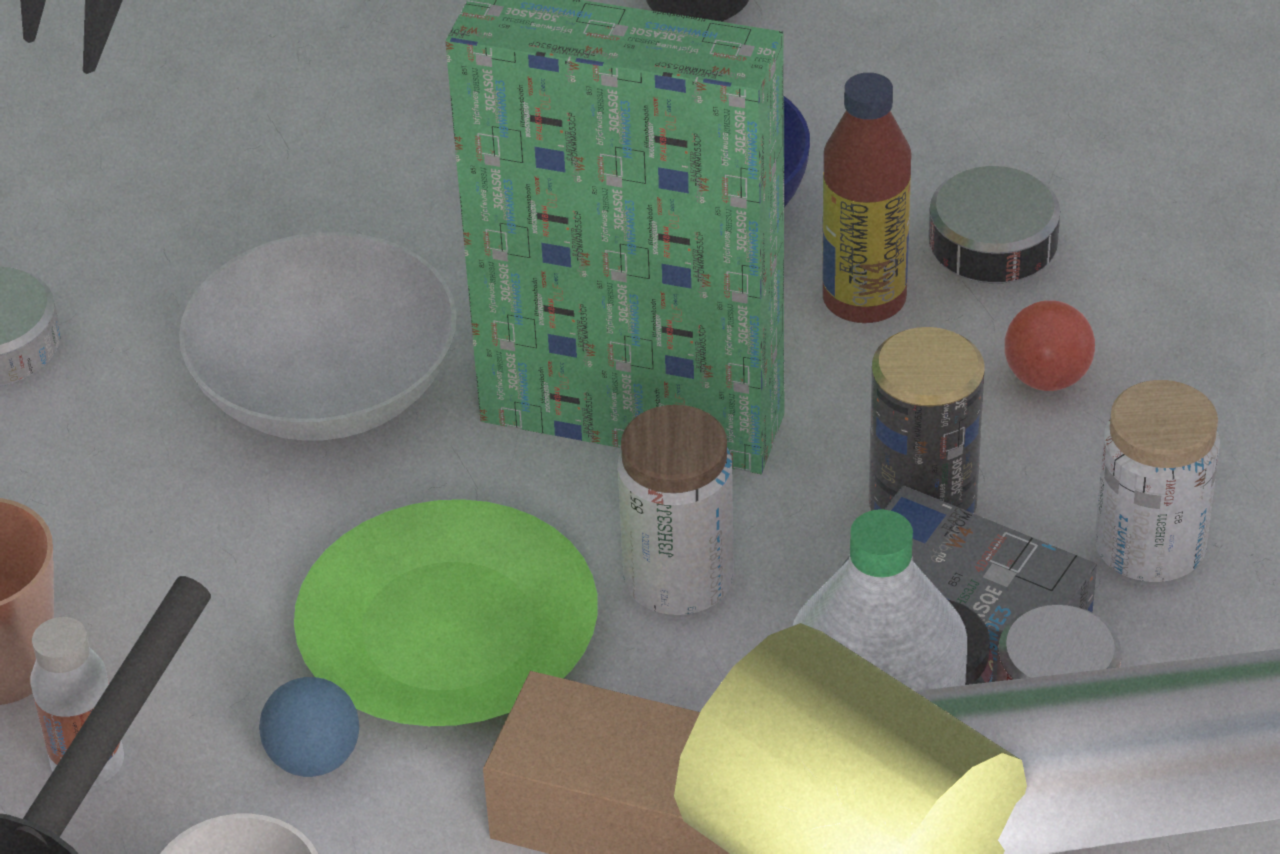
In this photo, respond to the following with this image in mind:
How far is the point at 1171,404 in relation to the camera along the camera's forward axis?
1957 millimetres

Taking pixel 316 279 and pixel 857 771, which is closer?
pixel 857 771

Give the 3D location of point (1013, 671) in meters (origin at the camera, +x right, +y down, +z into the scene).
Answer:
(0.200, 0.131, 1.808)

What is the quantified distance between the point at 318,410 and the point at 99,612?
0.204 meters

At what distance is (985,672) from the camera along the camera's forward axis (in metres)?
1.804

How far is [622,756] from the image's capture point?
1847 mm

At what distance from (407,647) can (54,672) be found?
8.81 inches

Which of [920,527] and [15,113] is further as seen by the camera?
[15,113]

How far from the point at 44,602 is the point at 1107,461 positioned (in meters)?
0.620

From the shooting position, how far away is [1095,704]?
4.943 feet

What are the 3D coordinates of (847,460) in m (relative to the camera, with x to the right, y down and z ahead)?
(0.129, 0.021, 2.091)

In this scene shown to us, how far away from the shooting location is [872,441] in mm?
2013

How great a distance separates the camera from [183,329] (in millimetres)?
2115

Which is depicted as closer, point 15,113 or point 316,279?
point 316,279

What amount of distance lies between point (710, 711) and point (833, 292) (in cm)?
75.8

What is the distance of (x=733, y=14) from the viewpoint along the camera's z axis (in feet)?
7.880

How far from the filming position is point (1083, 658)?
5.938 feet
